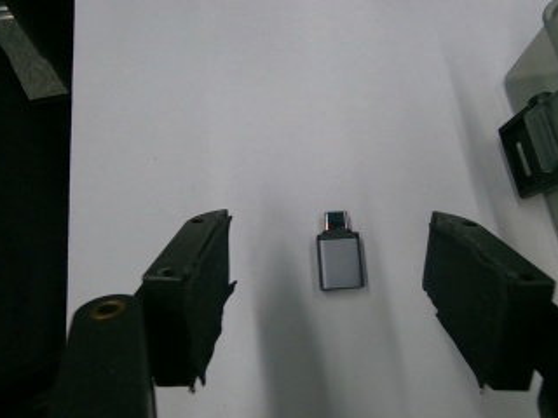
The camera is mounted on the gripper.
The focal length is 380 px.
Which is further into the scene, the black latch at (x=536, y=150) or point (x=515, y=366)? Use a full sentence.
Of the pair the black latch at (x=536, y=150) and point (x=515, y=366), the one farther out is the black latch at (x=536, y=150).
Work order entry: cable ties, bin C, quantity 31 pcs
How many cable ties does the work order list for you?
31 pcs
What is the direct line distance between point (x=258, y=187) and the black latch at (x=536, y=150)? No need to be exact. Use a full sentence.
A straight line from point (x=258, y=187) to the black latch at (x=536, y=150) would be 0.09 metres long.
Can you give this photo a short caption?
Robot gripper above a white tabletop
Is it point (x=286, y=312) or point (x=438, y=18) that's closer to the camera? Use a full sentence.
The nearer to the camera, of point (x=286, y=312) and point (x=438, y=18), is point (x=286, y=312).
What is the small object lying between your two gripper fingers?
A small USB adapter
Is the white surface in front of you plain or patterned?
Plain
